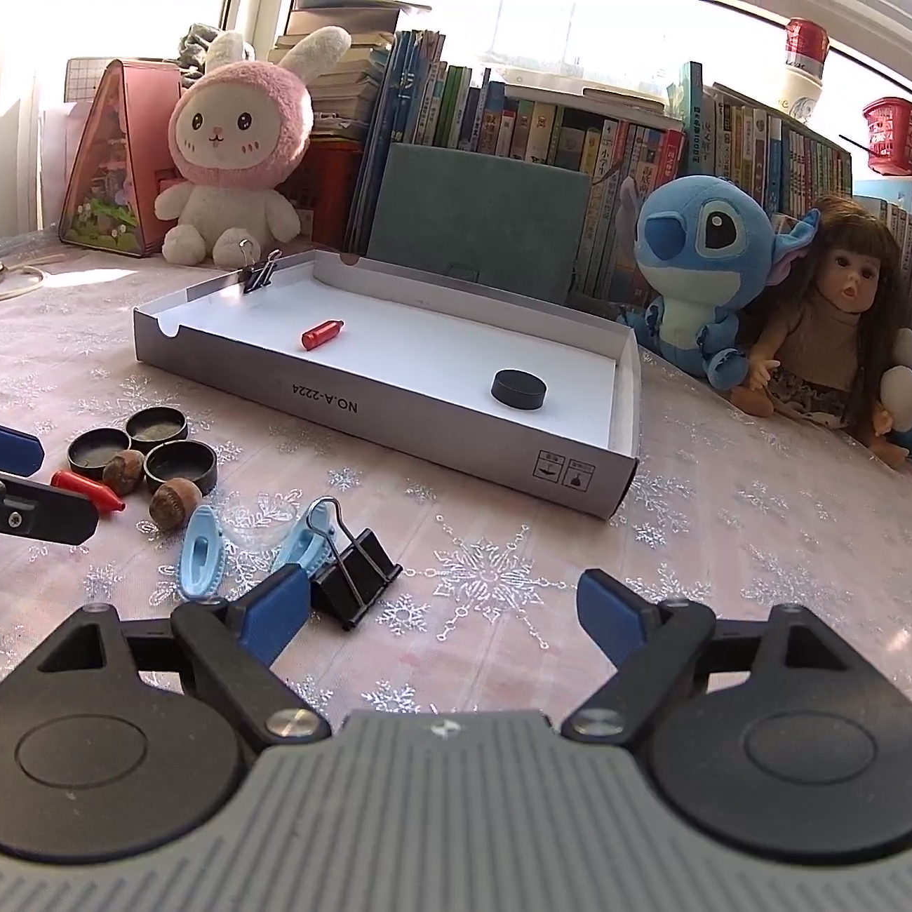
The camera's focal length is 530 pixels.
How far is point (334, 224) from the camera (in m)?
0.587
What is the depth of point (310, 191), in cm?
56.8
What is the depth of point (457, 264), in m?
0.511
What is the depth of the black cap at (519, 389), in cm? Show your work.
Actual size ~ 3.3 cm
Endpoints: (492, 383), (544, 396)
Size in pixels = sqrt((544 - 492)**2 + (396 - 383)**2) = 54 px
Distance from the camera = focal length * actual size / size in pixels = 530 * 3.3 / 54 = 32.4 cm
